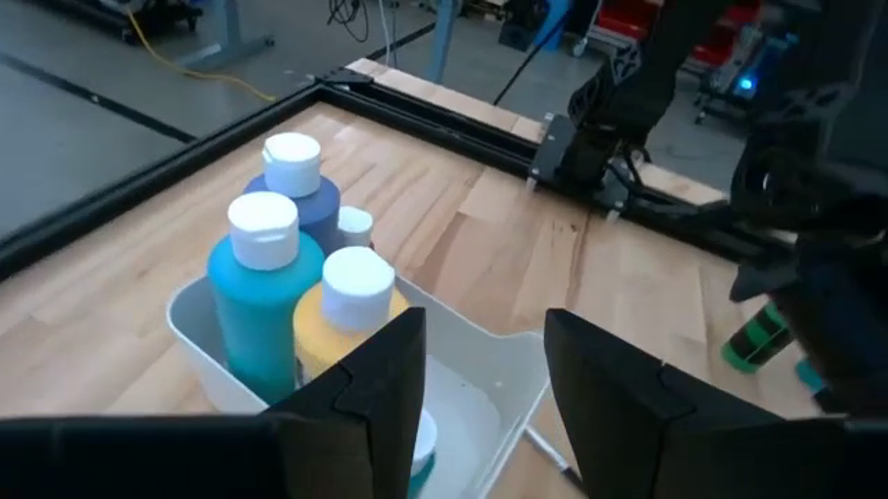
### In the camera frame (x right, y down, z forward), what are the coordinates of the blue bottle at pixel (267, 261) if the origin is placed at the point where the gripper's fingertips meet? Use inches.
[-3.3, -0.6, 3.0]

